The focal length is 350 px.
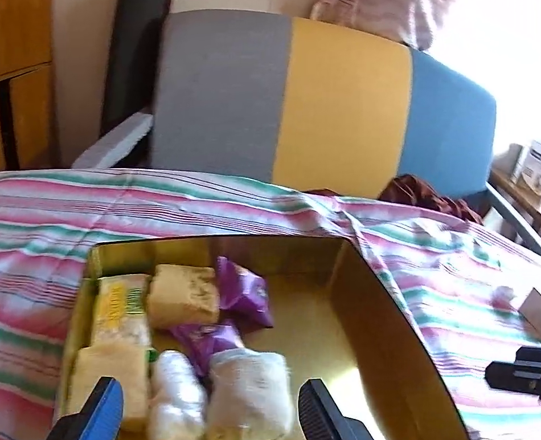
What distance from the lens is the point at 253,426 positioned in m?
0.186

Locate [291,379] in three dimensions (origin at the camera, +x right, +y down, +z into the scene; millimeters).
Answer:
(21, 132, 274)

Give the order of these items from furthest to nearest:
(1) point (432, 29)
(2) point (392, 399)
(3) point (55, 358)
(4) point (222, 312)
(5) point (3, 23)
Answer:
(1) point (432, 29)
(5) point (3, 23)
(4) point (222, 312)
(2) point (392, 399)
(3) point (55, 358)

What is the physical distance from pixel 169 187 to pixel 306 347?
331 millimetres

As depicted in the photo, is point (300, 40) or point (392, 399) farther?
point (300, 40)

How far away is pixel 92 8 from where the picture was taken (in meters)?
1.042

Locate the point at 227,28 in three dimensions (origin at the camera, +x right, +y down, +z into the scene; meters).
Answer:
(-0.101, -0.586, 0.944)

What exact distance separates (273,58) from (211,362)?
0.932m

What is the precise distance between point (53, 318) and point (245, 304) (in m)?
0.187

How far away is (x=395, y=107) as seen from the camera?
1.004 metres

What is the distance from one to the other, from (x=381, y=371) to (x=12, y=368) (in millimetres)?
337

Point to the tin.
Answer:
(394, 314)

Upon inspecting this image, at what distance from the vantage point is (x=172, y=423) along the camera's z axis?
0.594 feet

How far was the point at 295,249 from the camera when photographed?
380mm

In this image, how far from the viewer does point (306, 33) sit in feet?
3.128

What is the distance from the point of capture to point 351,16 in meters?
1.044

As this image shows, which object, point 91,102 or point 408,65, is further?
point 91,102

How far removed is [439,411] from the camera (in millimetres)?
225
